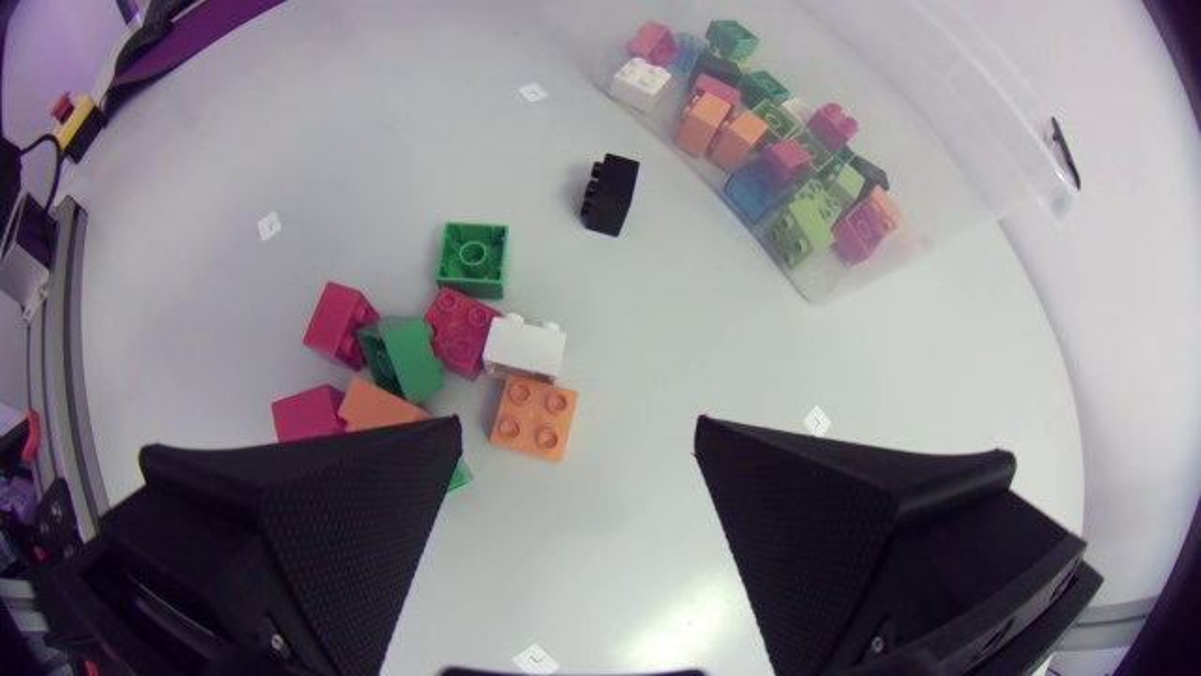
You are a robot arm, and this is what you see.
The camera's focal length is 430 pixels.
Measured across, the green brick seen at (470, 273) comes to 3.2 centimeters.
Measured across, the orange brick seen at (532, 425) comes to 3.2 centimeters.
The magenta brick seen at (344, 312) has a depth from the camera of 16.7 centimeters.
